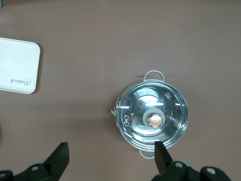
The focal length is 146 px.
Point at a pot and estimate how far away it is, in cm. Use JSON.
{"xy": [152, 118], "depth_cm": 44.2}
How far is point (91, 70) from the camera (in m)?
0.617
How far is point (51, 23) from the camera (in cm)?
60.9
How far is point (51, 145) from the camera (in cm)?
63.9
